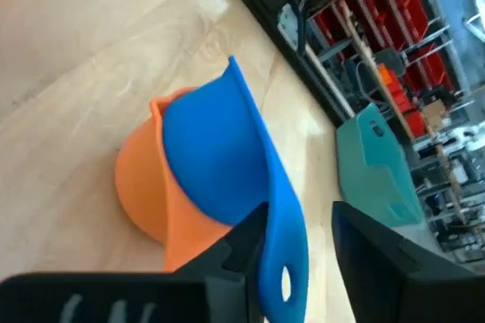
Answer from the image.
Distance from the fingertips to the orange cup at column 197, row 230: 4.4 centimetres.
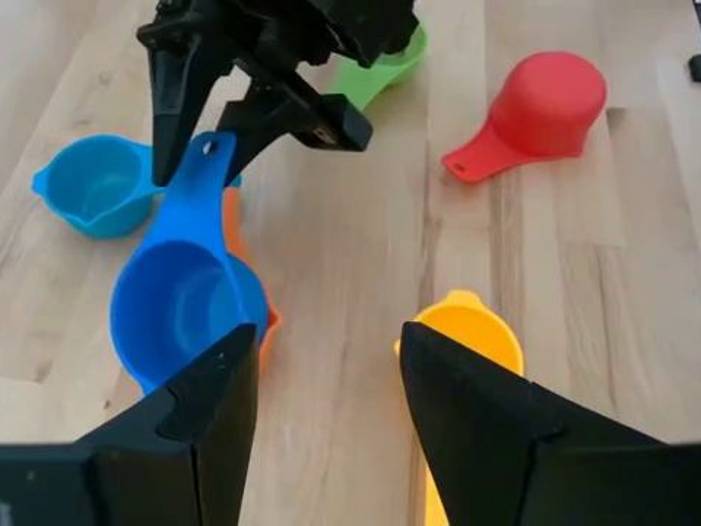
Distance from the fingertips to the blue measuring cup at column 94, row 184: 30.7 centimetres.
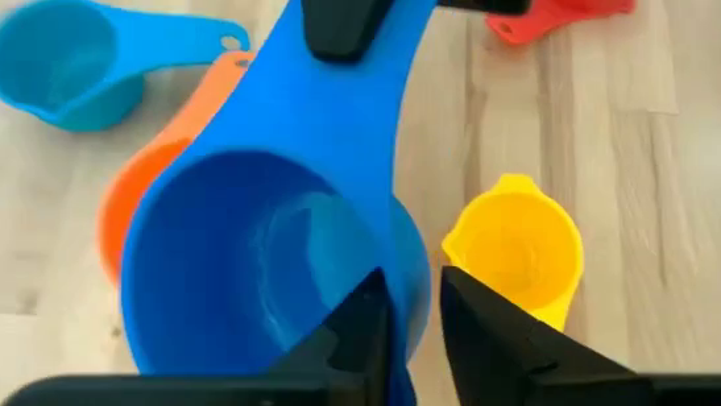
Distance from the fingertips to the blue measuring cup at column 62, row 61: 27.3 centimetres.
